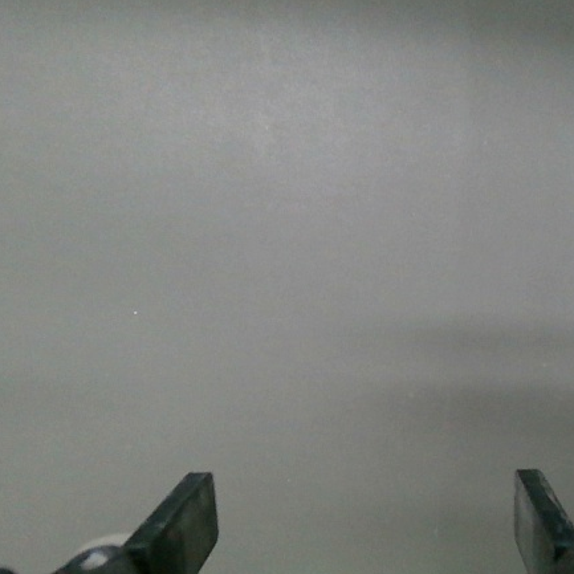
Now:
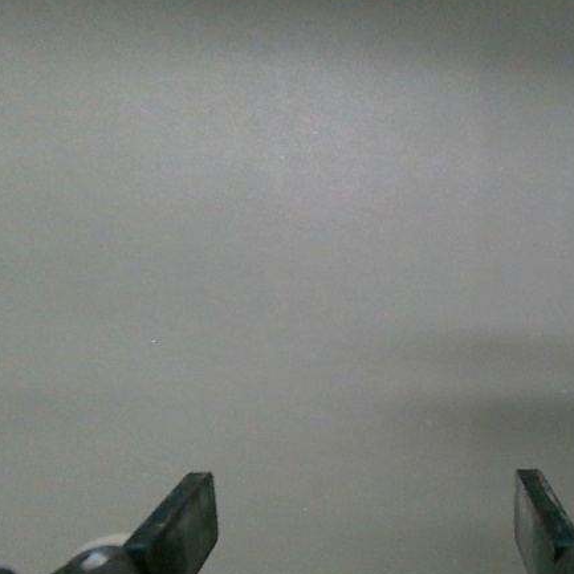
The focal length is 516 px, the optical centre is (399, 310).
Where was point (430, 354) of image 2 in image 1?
[413, 327]
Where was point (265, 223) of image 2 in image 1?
[249, 193]
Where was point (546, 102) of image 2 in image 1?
[532, 76]
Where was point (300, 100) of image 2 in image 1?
[284, 68]
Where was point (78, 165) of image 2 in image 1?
[55, 130]
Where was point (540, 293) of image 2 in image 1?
[523, 267]
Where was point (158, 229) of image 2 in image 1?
[139, 198]
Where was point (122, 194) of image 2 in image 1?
[102, 161]
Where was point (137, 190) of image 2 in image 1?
[117, 157]
